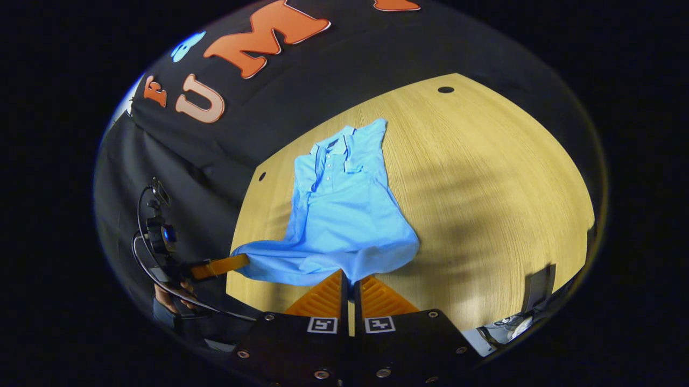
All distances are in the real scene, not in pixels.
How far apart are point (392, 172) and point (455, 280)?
0.237m

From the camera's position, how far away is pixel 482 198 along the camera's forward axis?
19.2 centimetres

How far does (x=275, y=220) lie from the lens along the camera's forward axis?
46.7 centimetres

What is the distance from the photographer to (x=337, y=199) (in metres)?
0.356

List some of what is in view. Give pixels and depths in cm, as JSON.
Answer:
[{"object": "table", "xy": [484, 188], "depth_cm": 19.5}, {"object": "shirt", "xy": [344, 209], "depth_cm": 32.9}]

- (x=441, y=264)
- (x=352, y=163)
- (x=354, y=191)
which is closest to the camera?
(x=441, y=264)

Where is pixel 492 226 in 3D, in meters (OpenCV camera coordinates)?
(0.197, 0.042, 0.166)

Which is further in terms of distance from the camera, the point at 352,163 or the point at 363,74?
the point at 363,74

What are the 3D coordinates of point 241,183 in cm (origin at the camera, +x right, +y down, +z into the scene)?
(-59.4, -9.5, 86.0)

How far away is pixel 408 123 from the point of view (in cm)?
36.4

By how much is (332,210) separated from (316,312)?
0.890 feet

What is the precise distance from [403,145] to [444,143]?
88 mm

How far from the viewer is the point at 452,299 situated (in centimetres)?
15.0

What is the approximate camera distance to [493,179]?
189mm

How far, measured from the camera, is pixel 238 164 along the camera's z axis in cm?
80.0

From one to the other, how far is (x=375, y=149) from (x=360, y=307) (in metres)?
0.352

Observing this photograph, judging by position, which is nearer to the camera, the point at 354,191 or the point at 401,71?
the point at 354,191

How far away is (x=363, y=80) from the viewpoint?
448mm
